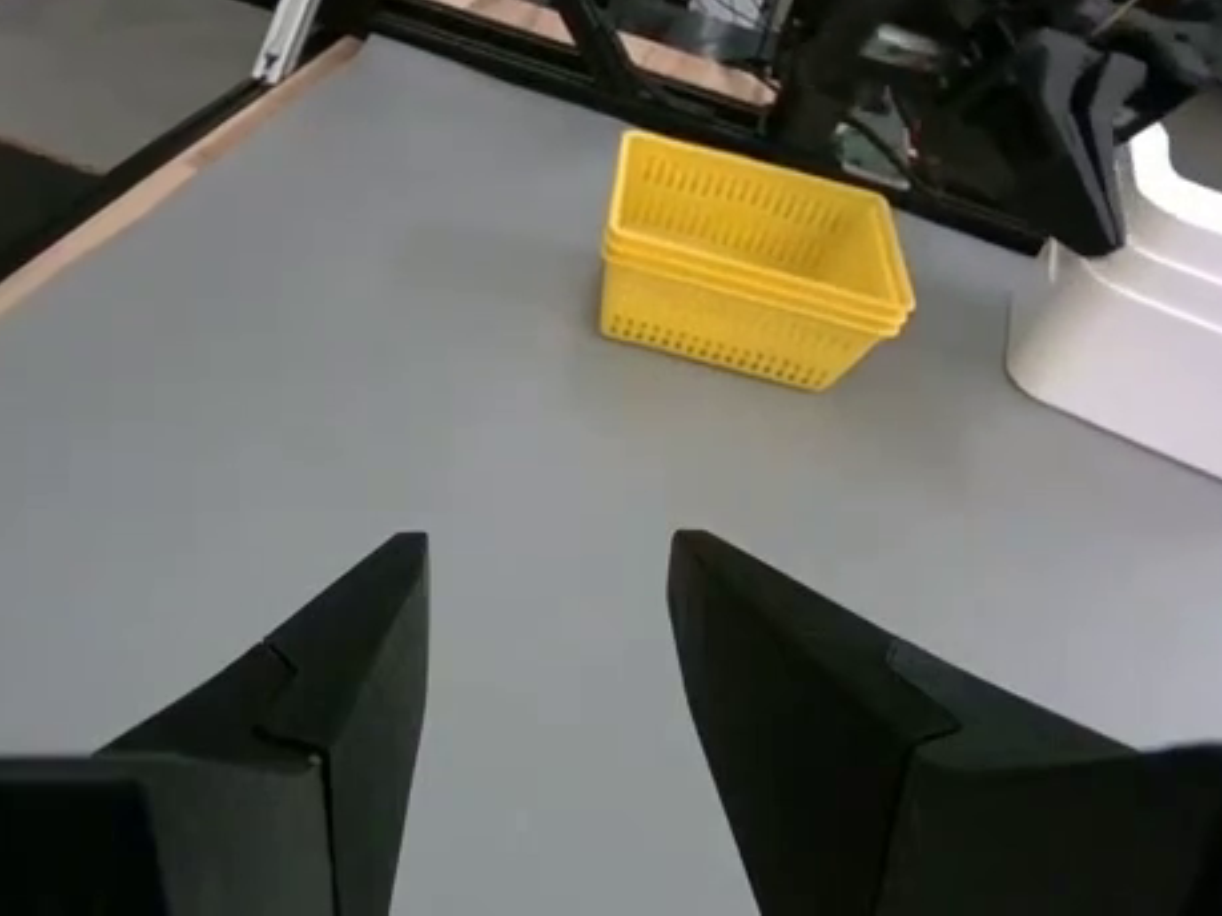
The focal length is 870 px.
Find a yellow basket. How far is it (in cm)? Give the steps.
Position in the image: (757, 278)
Edge pixels: (608, 229), (911, 310)
Apparent span = sqrt((911 - 608)**2 + (310 - 229)**2) = 314 px
True span ~ 14.7 cm
Depth = focal length * true span / apparent span = 870 * 14.7 / 314 = 40.7 cm
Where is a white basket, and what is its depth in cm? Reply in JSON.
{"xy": [1202, 392], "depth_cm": 42.5}
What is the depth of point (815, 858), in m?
0.074
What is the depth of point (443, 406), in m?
0.410
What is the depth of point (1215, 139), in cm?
302.0
